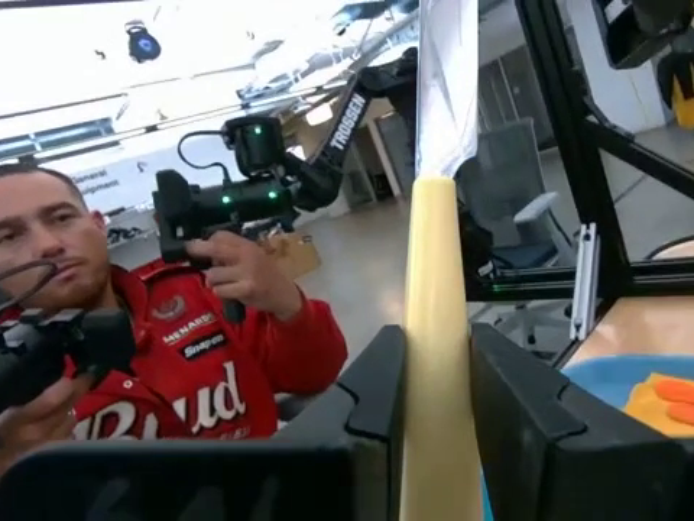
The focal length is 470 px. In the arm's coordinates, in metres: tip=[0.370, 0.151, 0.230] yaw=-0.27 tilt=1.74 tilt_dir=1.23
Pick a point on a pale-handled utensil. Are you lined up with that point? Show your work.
Pale-handled utensil: pixel (437, 333)
Spot straight below the gripper: (431, 344)
Error right in the image ~ 0.002 m
Error up in the image ~ -0.009 m, after correcting for the viewing angle (in raw pixels, the point is above the landing spot)
Image right, in the arm's axes = (cos(yaw), sin(yaw)) = (cos(-0.27), sin(-0.27)) = (0.964, -0.267)
Image up, in the arm's axes = (-sin(yaw), cos(yaw)) = (0.267, 0.964)
Move = error right * image right + error up * image up = 0.002 * (0.964, -0.267) + (-0.009) * (0.267, 0.964) = (0.000, -0.009) m
New position = tip + move = (0.370, 0.151) + (0.000, -0.009) = (0.370, 0.142) m
Length of the move = sqrt(0.000**2 + (-0.009)**2) = 0.009 m
Lined up (within 0.02 m)? 0.009 < 0.02, so yes
